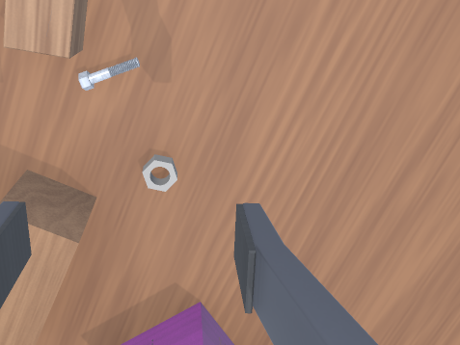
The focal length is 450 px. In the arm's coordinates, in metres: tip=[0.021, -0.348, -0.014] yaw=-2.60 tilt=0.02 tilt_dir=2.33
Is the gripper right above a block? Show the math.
Block: at (44, 16)
Where the gripper would land: (149, 137)
Offset right in the image ≈ -0.033 m
Offset up in the image ≈ 0.050 m
Image right, in the arm's axes = (cos(yaw), sin(yaw)) = (cos(-2.60), sin(-2.60)) = (-0.857, -0.516)
Image up, in the arm's axes = (-sin(yaw), cos(yaw)) = (0.516, -0.857)
Move = offset right · image right + offset up · image up = -0.033 · (-0.857, -0.516) + 0.050 · (0.516, -0.857) = (0.054, -0.026) m
Target = tip + move = (0.021, -0.348) + (0.054, -0.026) = (0.075, -0.374) m
Length of the move = √(0.054² + (-0.026)²) = 0.060 m
Lined up (within 0.02 m)? 0.060 ≥ 0.02, so no
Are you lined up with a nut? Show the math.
Nut: at (160, 182)
Where the gripper would land: (149, 137)
Offset right in the image ≈ 0.004 m
Offset up in the image ≈ -0.018 m
Image right, in the arm's axes = (cos(yaw), sin(yaw)) = (cos(-2.60), sin(-2.60)) = (-0.857, -0.516)
Image up, in the arm's axes = (-sin(yaw), cos(yaw)) = (0.516, -0.857)
Move = offset right · image right + offset up · image up = 0.004 · (-0.857, -0.516) + (-0.018) · (0.516, -0.857) = (-0.013, 0.013) m
Target = tip + move = (0.021, -0.348) + (-0.013, 0.013) = (0.008, -0.335) m
Length of the move = √((-0.013)² + 0.013²) = 0.018 m
Lined up (within 0.02 m)? 0.018 < 0.02, so yes
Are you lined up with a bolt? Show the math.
Bolt: at (105, 73)
Where the gripper would land: (149, 137)
Offset right in the image ≈ -0.016 m
Offset up in the image ≈ 0.027 m
Image right, in the arm's axes = (cos(yaw), sin(yaw)) = (cos(-2.60), sin(-2.60)) = (-0.857, -0.516)
Image up, in the arm's axes = (-sin(yaw), cos(yaw)) = (0.516, -0.857)
Move = offset right · image right + offset up · image up = -0.016 · (-0.857, -0.516) + 0.027 · (0.516, -0.857) = (0.028, -0.015) m
Target = tip + move = (0.021, -0.348) + (0.028, -0.015) = (0.049, -0.363) m
Length of the move = √(0.028² + (-0.015)²) = 0.032 m
Lined up (within 0.02 m)? 0.032 ≥ 0.02, so no
